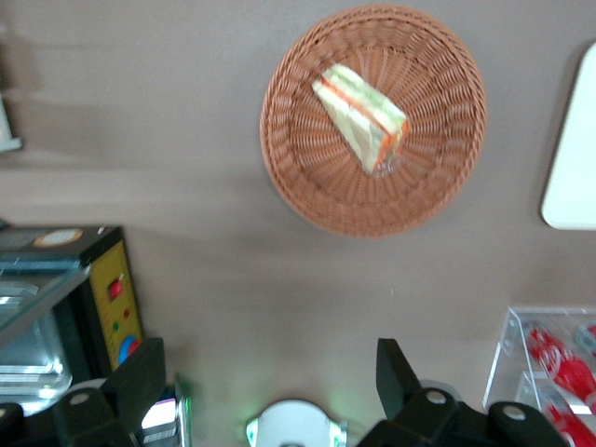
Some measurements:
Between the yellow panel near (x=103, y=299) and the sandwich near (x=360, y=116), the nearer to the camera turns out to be the sandwich.
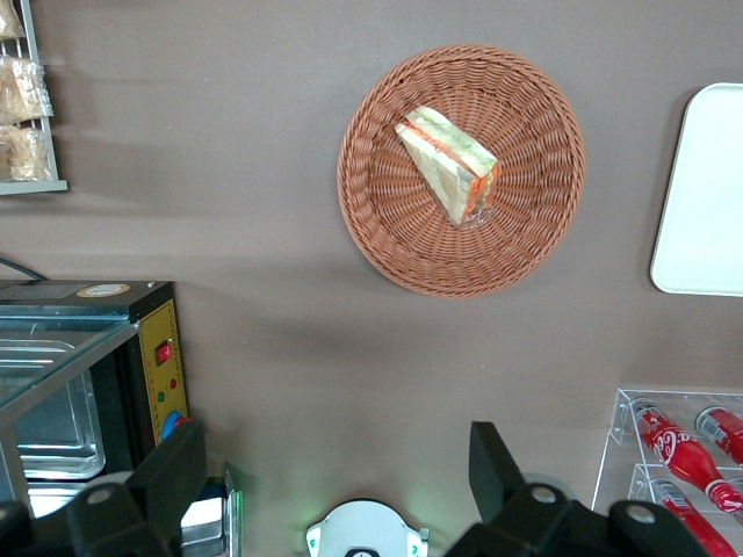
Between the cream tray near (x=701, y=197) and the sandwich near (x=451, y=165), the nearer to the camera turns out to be the sandwich.
